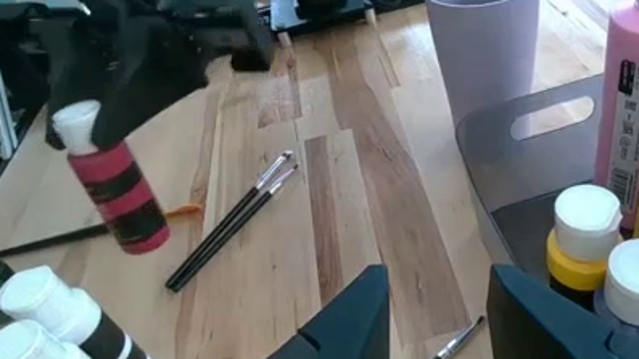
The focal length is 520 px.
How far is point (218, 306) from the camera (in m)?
0.350
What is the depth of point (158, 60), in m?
0.311
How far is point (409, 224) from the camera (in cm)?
37.3
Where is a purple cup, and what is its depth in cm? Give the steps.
Location: (485, 21)
Edges: (435, 49), (537, 26)
Span in the image = √((537 - 435)² + (49 - 26)²) = 105 px
Physical span ≈ 7.2 cm
Distance = focal length · physical span / span in the image = 520 · 7.2 / 105 = 35.7 cm
